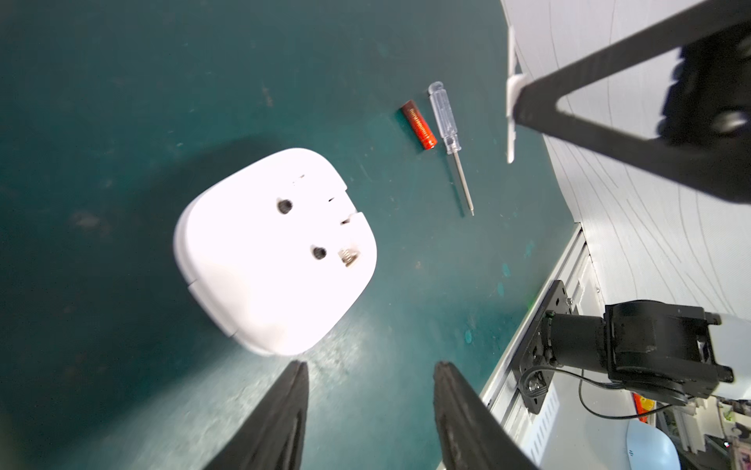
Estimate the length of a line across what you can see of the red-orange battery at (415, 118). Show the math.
Physical size ≈ 4.8 cm
Edges: (406, 103), (432, 147)
Size in pixels = sqrt((432 - 406)^2 + (147 - 103)^2) = 51 px
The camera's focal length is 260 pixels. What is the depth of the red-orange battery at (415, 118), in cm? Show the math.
Depth = focal length * physical size / size in pixels = 260 * 4.8 / 51 = 24.5 cm
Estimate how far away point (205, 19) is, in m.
0.158
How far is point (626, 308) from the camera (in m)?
0.301
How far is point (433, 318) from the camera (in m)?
0.241
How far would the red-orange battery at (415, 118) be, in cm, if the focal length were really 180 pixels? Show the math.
Depth = focal length * physical size / size in pixels = 180 * 4.8 / 51 = 16.9 cm
